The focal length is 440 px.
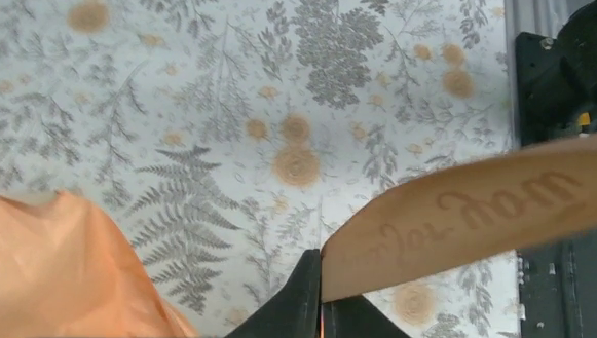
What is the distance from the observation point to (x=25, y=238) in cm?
26.4

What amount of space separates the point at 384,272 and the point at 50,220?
0.242 metres

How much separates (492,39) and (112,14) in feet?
1.434

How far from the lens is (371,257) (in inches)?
4.01

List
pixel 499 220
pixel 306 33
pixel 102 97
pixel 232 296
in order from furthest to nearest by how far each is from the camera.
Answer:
1. pixel 306 33
2. pixel 102 97
3. pixel 232 296
4. pixel 499 220

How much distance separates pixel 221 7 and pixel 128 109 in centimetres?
15.8

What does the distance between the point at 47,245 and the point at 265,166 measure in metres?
0.210

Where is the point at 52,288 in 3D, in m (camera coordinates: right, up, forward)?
(-0.146, -0.071, 0.267)

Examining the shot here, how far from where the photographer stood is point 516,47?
53.4cm

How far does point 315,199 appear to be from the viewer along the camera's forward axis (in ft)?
1.403

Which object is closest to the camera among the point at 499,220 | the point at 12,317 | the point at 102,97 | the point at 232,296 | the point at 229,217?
the point at 499,220

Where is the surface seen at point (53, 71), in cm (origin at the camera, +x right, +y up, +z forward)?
(-23.5, 9.3, 44.9)

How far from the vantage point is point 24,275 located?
0.256m

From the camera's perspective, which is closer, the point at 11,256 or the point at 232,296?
the point at 11,256

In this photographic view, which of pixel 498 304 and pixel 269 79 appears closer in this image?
pixel 498 304

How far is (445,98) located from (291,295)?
44.5cm

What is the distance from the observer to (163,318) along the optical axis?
324mm

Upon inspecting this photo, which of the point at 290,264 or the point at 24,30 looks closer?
the point at 290,264

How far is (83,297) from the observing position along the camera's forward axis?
28.9 centimetres

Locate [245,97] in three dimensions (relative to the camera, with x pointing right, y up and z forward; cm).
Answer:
(-5.4, 7.3, 46.4)

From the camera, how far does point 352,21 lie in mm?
525

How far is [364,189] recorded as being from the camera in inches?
17.27

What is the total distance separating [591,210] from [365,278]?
0.049 metres
